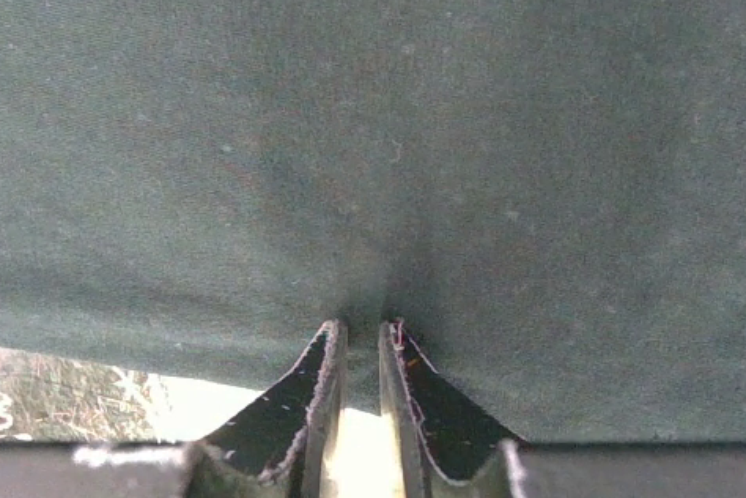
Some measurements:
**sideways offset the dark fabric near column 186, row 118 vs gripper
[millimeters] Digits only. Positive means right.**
-38

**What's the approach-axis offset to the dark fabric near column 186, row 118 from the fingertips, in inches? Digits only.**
1.1

